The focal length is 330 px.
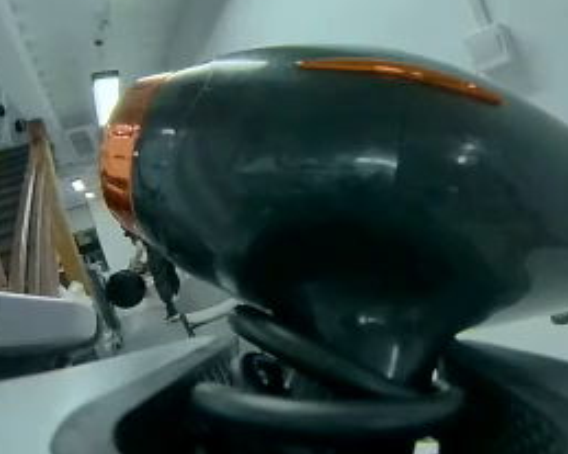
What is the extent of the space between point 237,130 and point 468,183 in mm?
56

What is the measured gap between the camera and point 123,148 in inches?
3.87

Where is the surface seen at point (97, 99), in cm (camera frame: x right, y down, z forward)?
(-159.6, -100.7, 252.3)

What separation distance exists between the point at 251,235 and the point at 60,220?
3468 mm

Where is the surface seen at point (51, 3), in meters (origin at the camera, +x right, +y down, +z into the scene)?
(-1.457, -1.256, 1.542)

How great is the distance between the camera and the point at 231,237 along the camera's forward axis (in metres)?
0.087

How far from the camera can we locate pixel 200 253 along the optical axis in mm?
94

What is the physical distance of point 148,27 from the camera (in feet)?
7.203

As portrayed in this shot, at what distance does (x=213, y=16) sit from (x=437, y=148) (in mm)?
2057

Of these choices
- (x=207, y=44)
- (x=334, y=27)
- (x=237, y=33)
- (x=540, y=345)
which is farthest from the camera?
(x=207, y=44)

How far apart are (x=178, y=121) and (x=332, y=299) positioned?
63 millimetres

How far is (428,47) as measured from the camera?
68.9 centimetres

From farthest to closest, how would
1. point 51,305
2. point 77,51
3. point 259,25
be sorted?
point 77,51 → point 259,25 → point 51,305

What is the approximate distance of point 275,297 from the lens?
94 millimetres

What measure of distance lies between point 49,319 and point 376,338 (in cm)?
19.3

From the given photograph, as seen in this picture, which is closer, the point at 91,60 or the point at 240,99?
the point at 240,99

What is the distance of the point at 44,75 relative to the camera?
2.360 meters

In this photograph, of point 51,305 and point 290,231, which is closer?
point 290,231

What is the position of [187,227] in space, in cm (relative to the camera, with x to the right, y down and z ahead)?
(-2.6, 0.0, 9.1)

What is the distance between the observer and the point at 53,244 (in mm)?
2787

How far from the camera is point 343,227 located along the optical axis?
0.248 feet

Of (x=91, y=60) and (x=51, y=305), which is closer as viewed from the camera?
(x=51, y=305)
